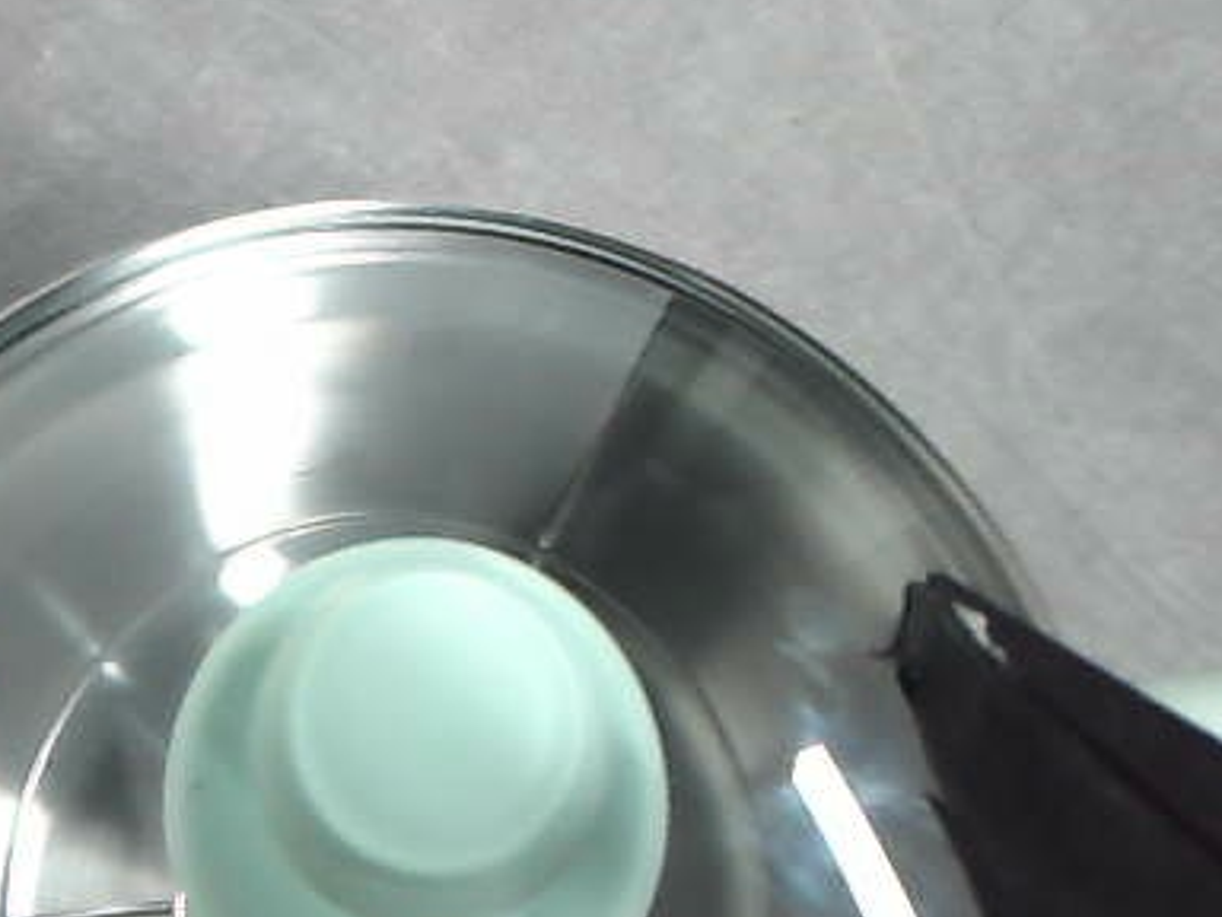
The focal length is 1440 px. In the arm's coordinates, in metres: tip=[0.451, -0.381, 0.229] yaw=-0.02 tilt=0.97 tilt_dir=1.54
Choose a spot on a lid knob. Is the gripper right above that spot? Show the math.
Lid knob: at (418, 794)
Spot straight below the gripper: (451, 653)
Error right in the image ≈ -0.003 m
Error up in the image ≈ -0.011 m
Image right, in the arm's axes = (cos(yaw), sin(yaw)) = (cos(-0.02), sin(-0.02)) = (1.000, -0.020)
Image up, in the arm's axes = (-sin(yaw), cos(yaw)) = (0.020, 1.000)
Move = error right × image right + error up × image up = -0.003 × (1.000, -0.020) + (-0.011) × (0.020, 1.000) = (-0.003, -0.011) m
New position = tip + move = (0.451, -0.381) + (-0.003, -0.011) = (0.448, -0.392) m
Length of the move = √((-0.003)² + (-0.011)²) = 0.011 m
Lined up (within 0.02 m)? 0.011 < 0.02, so yes
